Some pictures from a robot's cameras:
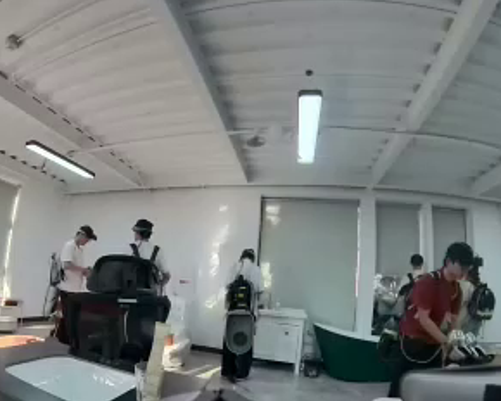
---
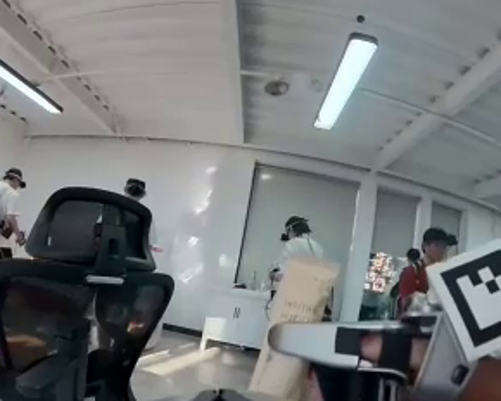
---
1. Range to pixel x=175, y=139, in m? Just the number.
3.8
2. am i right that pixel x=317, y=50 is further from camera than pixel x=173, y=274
Nope.
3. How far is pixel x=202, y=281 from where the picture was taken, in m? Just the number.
3.3
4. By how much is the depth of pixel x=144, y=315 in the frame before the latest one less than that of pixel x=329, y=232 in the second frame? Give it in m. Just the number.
2.6
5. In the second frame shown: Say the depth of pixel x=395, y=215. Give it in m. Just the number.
3.8
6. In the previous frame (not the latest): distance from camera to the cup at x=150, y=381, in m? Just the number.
0.5
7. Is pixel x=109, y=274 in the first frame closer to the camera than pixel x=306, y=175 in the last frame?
Yep.
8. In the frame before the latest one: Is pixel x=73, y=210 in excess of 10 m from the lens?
Nope.
